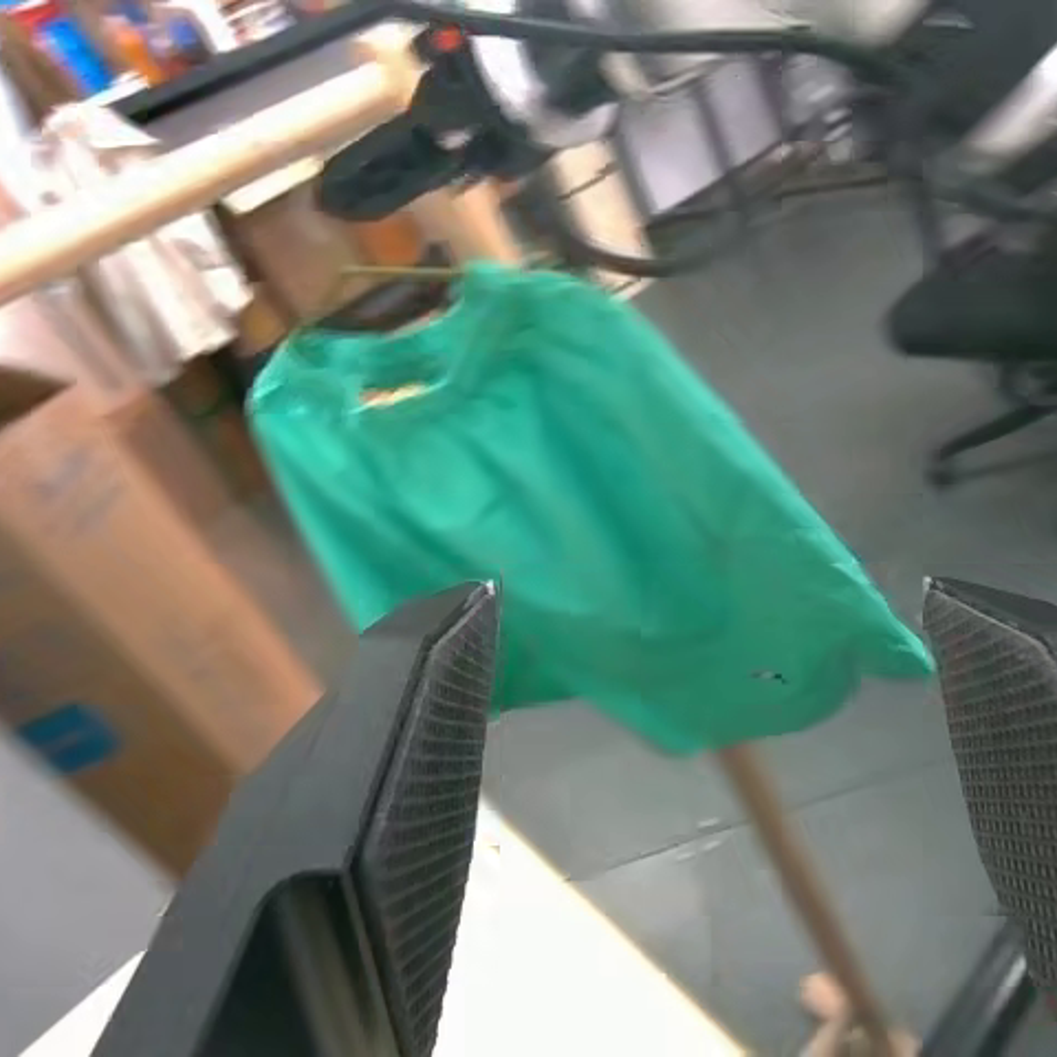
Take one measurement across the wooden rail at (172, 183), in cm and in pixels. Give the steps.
Actual size ≈ 3.6 cm
Edge pixels: (159, 155), (187, 215)
Size in the image = √((187 - 159)² + (215 - 155)²) = 66 px
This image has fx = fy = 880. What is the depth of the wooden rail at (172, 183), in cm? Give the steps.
Depth = focal length × actual size / size in the image = 880 × 3.6 / 66 = 48.0 cm
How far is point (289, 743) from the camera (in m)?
0.070
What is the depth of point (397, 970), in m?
0.066
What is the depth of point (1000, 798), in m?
0.087
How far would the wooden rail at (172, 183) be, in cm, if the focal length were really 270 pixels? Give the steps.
Depth = focal length × actual size / size in the image = 270 × 3.6 / 66 = 14.7 cm
